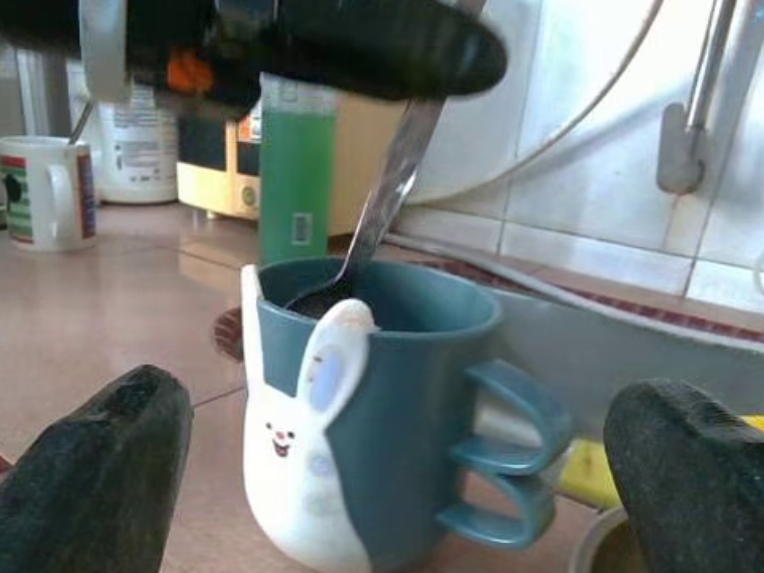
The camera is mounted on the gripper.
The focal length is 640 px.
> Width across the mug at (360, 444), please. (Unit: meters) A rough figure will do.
A grasp on the mug at (360, 444) requires a jaw opening of about 0.10 metres.
